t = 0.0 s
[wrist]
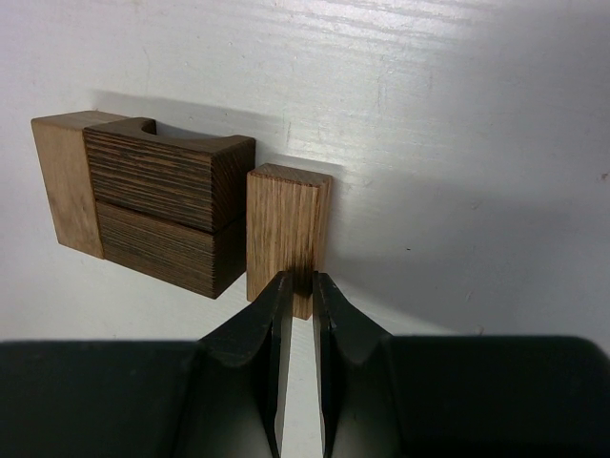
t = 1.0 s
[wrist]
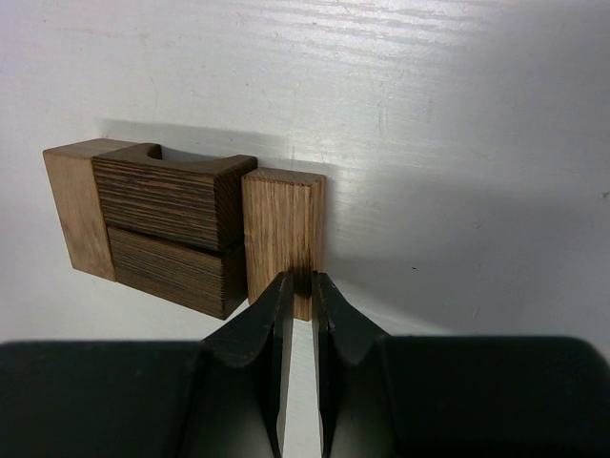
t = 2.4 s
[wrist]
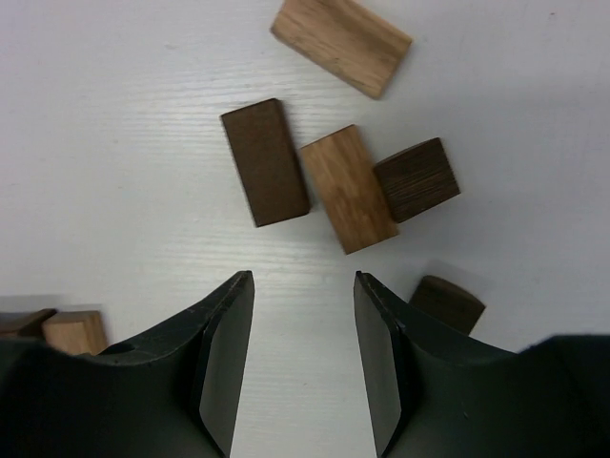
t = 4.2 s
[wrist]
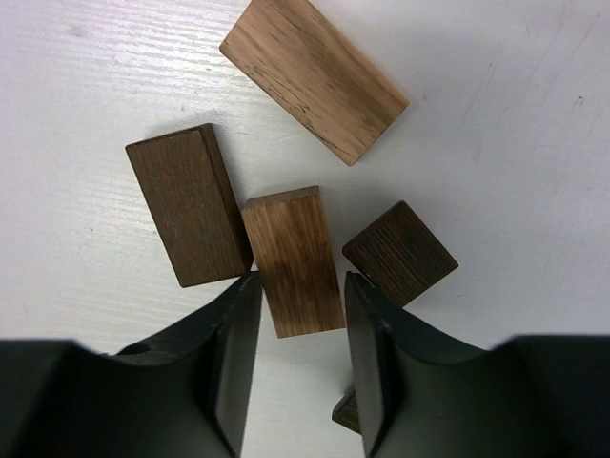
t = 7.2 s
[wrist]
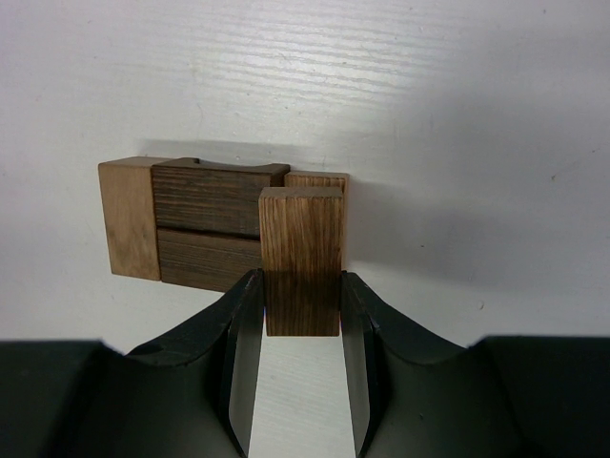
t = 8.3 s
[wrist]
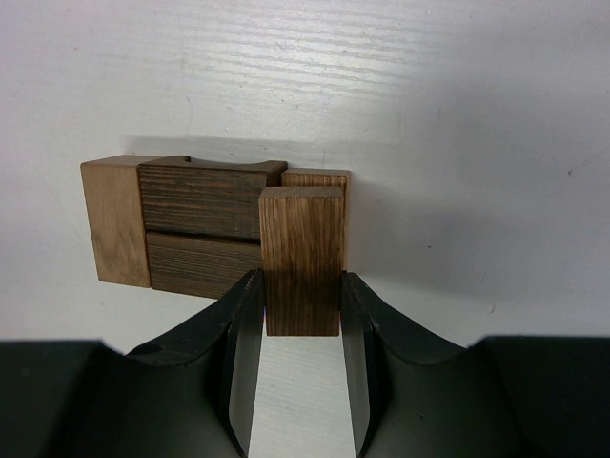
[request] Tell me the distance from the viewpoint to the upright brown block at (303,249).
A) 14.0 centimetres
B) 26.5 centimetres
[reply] A
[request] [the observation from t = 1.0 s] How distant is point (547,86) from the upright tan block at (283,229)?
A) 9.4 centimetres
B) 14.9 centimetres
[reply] A
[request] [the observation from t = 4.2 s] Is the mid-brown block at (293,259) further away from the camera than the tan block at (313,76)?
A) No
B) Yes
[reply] B
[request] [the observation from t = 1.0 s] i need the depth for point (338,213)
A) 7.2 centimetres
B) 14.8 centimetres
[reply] B
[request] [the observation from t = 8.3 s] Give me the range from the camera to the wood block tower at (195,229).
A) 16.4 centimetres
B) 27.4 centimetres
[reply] A
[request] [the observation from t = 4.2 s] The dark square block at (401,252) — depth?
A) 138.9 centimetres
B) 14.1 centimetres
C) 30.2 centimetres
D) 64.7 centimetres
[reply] B
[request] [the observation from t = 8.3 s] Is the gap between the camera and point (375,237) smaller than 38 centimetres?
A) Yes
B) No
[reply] A
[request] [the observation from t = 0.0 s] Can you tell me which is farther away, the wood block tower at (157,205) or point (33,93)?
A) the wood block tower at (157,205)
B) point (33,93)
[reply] B
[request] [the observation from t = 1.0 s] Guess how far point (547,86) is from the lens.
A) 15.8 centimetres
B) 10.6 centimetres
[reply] B
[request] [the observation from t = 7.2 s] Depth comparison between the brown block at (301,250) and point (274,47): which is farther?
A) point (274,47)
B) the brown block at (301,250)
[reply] A
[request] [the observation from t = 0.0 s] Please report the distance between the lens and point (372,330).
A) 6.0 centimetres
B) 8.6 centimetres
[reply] B
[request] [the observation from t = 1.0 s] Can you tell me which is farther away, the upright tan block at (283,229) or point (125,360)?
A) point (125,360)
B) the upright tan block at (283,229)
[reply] B
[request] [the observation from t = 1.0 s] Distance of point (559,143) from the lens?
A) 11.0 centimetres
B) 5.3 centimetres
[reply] A
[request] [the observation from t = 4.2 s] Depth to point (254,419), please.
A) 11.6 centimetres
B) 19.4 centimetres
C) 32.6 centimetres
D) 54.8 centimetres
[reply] B
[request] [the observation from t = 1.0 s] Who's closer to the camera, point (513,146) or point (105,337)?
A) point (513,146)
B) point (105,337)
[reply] A
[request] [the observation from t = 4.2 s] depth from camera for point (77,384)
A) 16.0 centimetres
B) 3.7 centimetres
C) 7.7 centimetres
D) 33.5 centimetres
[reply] B
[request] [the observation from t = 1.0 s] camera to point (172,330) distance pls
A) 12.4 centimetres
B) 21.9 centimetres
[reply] B
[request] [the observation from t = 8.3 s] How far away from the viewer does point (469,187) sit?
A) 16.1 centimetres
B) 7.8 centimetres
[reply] A
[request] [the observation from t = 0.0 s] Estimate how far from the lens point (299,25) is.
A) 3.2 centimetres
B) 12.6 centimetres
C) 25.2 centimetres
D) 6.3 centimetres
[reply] B
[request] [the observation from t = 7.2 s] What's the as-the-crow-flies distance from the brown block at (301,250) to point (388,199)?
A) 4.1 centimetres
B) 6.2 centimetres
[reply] B
